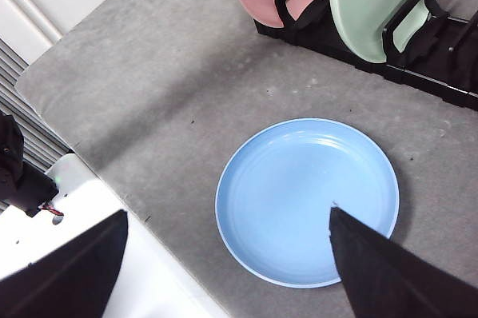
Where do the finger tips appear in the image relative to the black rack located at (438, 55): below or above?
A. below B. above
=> A.
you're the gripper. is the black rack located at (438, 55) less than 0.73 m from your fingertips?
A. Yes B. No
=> A.
